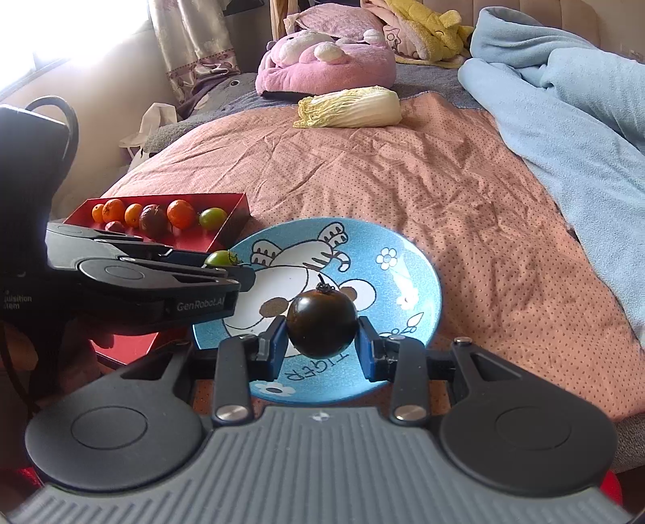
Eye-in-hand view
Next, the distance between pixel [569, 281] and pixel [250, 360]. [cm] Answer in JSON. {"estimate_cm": 29.5}
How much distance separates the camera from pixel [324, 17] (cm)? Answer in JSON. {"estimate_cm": 104.0}
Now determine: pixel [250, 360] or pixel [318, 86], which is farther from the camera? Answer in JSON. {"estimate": "pixel [318, 86]"}
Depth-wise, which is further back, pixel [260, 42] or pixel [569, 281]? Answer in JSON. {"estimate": "pixel [260, 42]"}
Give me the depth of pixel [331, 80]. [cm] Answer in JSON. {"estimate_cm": 57.6}
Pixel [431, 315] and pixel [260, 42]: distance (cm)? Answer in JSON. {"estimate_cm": 212.5}
